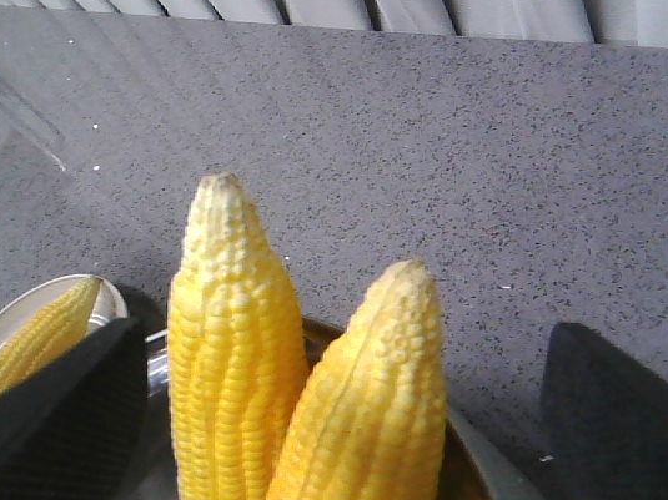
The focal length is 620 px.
What's the camera's distance to the spot at <427, 442>?
16.1 cm.
How far is the spot at <507, 161> away from the spot at <470, 193>?
3.4 cm.
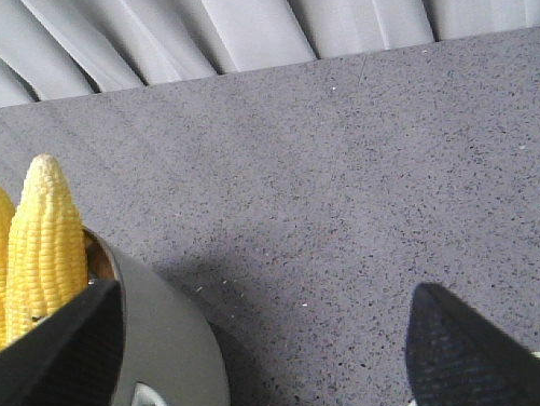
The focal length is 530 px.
What's the camera's distance to the spot at <70, 245>?
31.0 cm.
How far is the spot at <265, 244> away from the spot at <98, 273>?
16.9 cm.
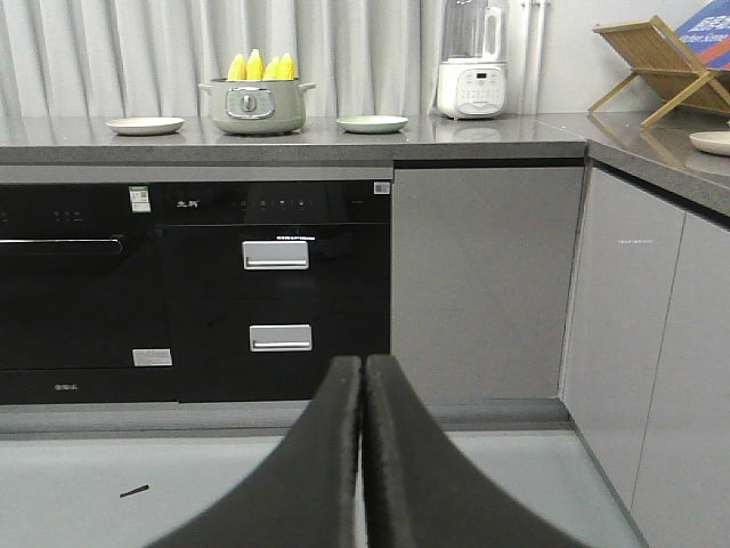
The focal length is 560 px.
What's the camera's distance to the spot at <192, 72>?
190.1 cm.
How far is the spot at <311, 526> away from the spot at <511, 485>?
151.8 cm.
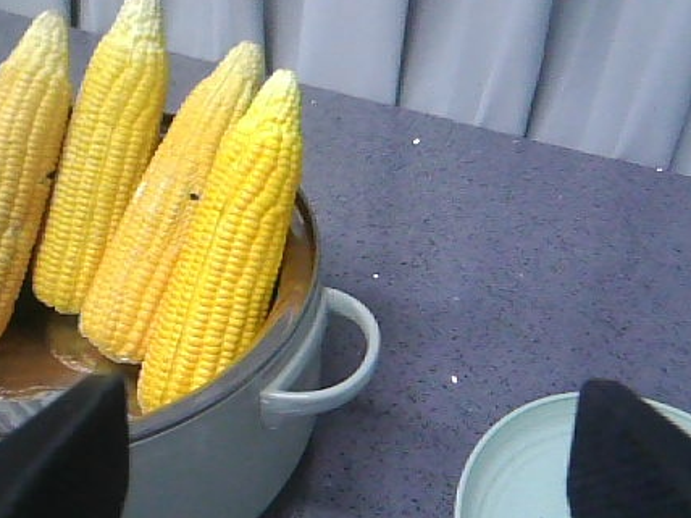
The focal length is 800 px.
What's the camera's distance to the spot at <175, 489>?
33.8 cm.
How far is the spot at <305, 426> away from the spot at <283, 191>?
12.4 cm.
